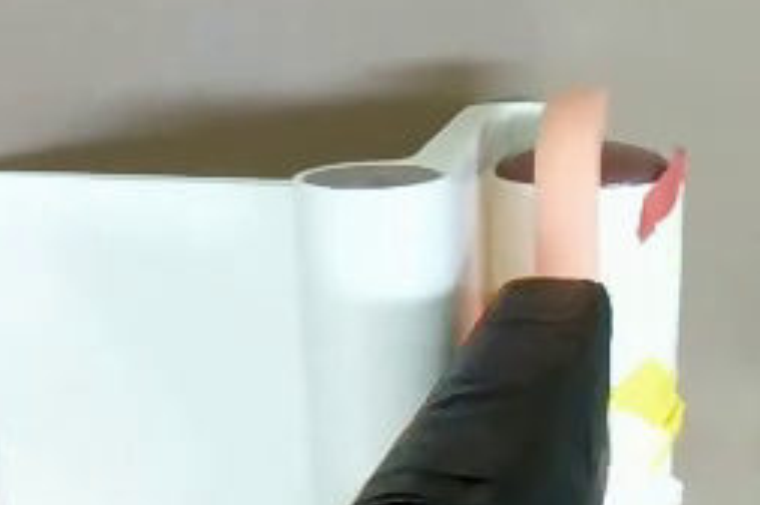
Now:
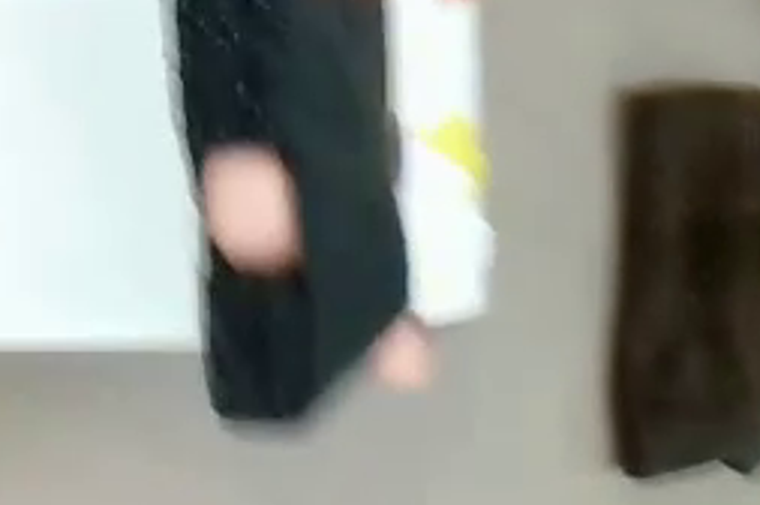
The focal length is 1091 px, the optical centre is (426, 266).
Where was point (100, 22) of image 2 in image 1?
[209, 296]
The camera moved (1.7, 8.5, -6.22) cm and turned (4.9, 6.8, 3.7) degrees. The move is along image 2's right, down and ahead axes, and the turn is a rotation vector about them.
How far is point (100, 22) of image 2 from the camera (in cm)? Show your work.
Same point in image 1: (209, 296)
Lens distortion: too large to triangulate
Depth by eye ~ 25.4 cm
